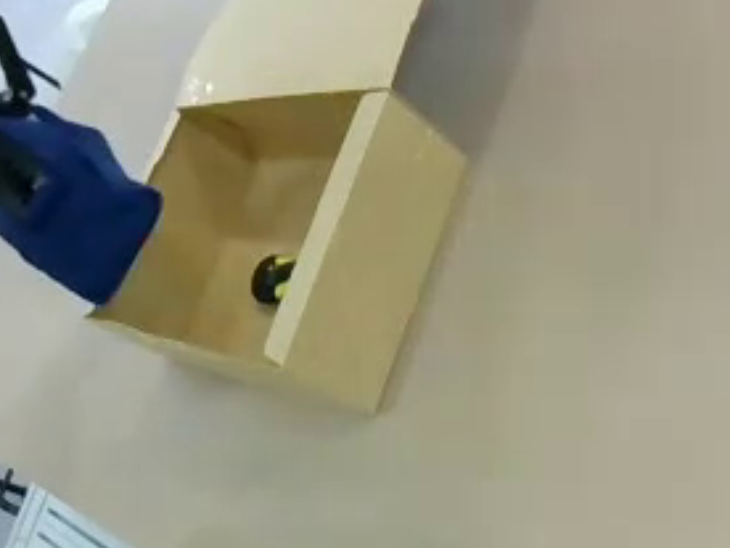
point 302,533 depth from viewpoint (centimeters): 58.7
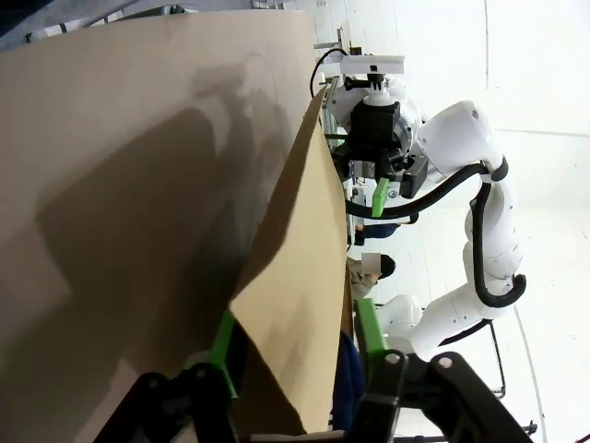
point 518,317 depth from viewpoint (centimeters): 284.9
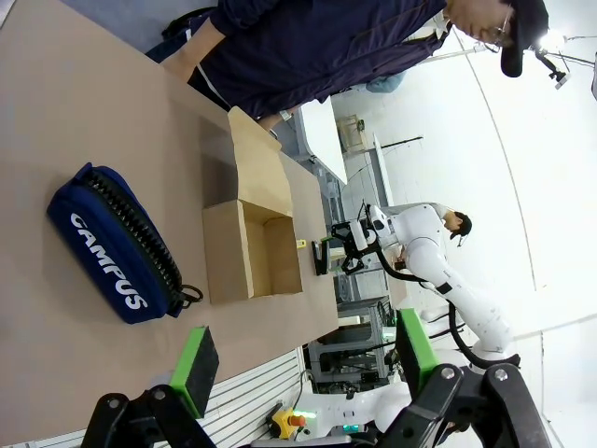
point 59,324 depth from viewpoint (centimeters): 31.7
